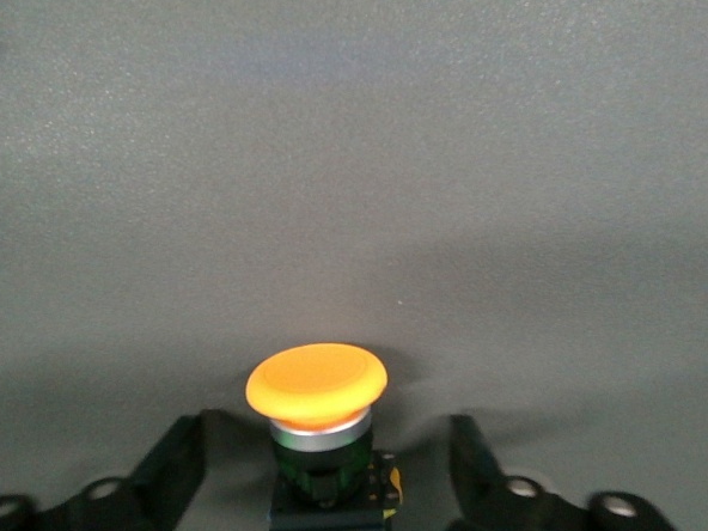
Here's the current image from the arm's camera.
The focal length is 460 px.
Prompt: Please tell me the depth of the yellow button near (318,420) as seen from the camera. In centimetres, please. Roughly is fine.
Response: 12

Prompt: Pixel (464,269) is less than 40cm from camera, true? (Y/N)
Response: Y

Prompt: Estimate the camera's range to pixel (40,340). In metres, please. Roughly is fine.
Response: 0.15

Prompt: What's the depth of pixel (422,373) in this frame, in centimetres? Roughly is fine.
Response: 15

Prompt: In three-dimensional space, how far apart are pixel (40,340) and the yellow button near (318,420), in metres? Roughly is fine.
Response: 0.10

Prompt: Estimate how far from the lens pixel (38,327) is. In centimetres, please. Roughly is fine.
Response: 15

